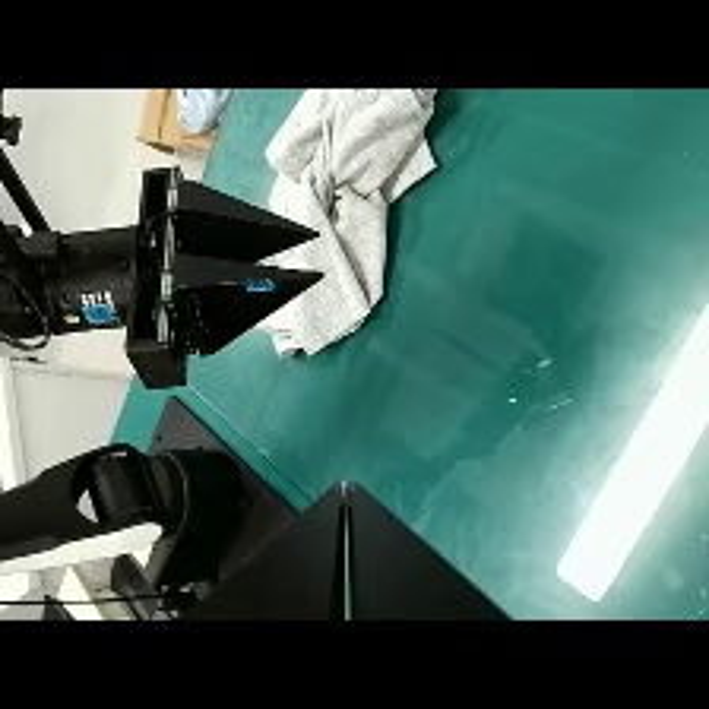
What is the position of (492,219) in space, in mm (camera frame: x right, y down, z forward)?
(147, -139, 578)

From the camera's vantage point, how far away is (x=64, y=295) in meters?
0.415

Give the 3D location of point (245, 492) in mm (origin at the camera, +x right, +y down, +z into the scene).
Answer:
(-65, 102, 751)

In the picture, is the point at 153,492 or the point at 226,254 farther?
the point at 153,492

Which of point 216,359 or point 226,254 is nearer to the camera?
point 226,254

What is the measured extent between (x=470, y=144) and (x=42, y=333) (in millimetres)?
378

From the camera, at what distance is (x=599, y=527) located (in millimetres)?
502

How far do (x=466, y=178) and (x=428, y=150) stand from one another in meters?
0.046

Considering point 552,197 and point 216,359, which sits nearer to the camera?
point 552,197

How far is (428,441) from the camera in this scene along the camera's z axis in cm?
60.3

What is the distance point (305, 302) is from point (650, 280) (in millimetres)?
294

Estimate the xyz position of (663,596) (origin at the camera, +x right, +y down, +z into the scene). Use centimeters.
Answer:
(22.9, 13.1, 47.0)

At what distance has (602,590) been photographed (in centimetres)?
49.6

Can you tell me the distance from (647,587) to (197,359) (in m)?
0.519

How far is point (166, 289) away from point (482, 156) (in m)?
0.333

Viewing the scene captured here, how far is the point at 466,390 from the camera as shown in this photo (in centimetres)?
58.3

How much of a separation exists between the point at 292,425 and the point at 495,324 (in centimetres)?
23.5

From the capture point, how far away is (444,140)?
0.614 metres

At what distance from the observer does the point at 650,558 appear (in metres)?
0.478

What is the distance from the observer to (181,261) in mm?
390

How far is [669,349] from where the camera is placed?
478 mm
